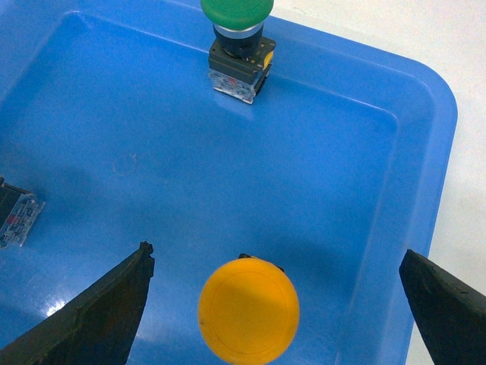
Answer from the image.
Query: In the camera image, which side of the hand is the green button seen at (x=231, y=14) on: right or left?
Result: left
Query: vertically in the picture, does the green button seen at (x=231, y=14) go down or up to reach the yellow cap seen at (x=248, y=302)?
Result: down
